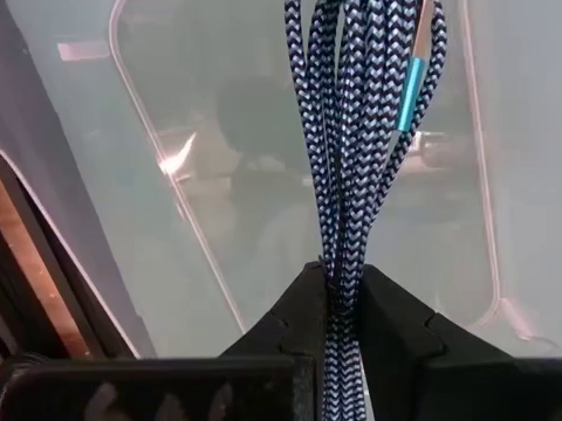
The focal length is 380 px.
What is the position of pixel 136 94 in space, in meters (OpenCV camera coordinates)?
(-0.052, -0.042, 0.142)

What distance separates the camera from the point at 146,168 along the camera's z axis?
0.505ft

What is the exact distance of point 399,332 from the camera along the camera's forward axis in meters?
0.07

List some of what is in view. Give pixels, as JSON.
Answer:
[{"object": "teal-green braided cable", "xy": [353, 139]}]

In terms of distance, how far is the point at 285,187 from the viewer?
149 mm

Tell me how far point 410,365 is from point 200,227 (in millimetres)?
116

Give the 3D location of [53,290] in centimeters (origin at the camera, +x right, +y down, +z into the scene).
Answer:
(-10.6, 3.8, 18.3)

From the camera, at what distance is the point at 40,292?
0.19m

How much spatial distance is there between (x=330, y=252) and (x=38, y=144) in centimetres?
12.7

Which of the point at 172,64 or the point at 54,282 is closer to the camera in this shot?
the point at 172,64

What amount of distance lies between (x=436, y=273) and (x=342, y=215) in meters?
0.09

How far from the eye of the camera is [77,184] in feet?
0.52

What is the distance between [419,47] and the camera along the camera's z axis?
0.265 ft

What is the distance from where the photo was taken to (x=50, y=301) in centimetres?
18.7

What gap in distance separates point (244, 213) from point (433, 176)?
0.248 feet

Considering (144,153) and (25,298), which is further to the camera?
(25,298)

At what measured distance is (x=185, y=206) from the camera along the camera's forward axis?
0.16 meters

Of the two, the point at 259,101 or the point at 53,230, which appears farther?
the point at 53,230
